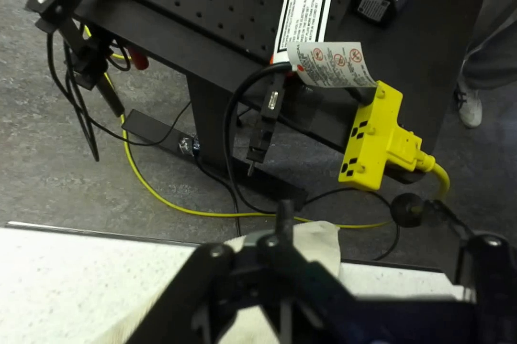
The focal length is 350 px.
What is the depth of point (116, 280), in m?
0.249
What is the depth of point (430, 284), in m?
0.288
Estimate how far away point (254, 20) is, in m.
0.398
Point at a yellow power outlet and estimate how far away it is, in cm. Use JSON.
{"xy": [374, 139], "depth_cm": 35.3}
